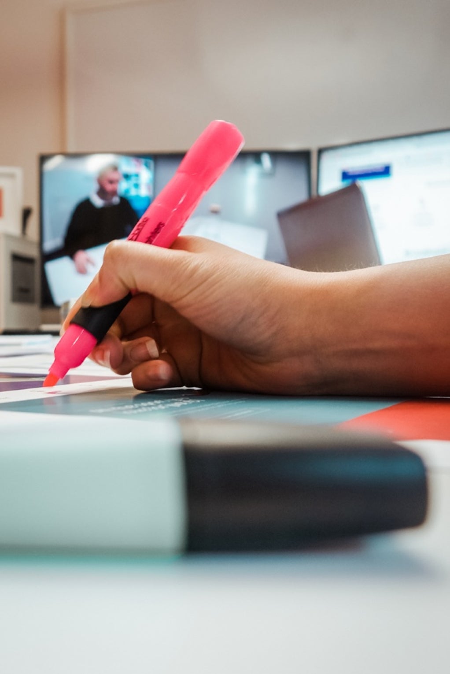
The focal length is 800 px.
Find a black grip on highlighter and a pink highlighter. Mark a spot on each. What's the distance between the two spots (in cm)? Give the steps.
Black grip on highlighter: pixel (100, 316), depth ≈ 28.5 cm
Pink highlighter: pixel (153, 233), depth ≈ 29.5 cm
Gap in the image plane ≈ 3.6 cm
Depth gap = 29.5 - 28.5 = 1.0 cm
Distance = sqrt(gap in the image plane^2 + depth gap^2) = sqrt(3.6^2 + 1.0^2) = 3.7 cm
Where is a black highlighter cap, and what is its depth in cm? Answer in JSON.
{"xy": [295, 485], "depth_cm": 16.9}
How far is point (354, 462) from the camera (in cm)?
17.1
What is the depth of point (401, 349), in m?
0.260
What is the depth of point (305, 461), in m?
0.171
